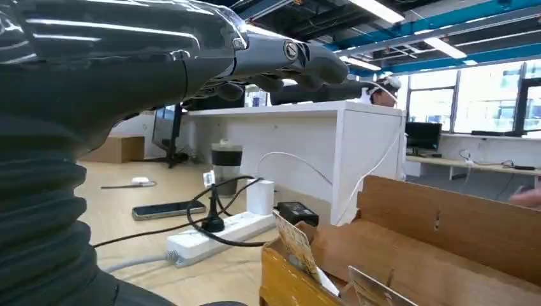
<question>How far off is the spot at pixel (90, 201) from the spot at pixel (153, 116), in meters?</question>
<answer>0.938 m</answer>
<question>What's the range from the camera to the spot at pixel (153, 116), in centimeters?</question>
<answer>151.1 cm</answer>
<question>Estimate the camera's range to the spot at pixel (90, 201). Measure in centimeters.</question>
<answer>66.2 cm</answer>
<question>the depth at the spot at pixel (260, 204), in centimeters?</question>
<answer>51.2 cm</answer>
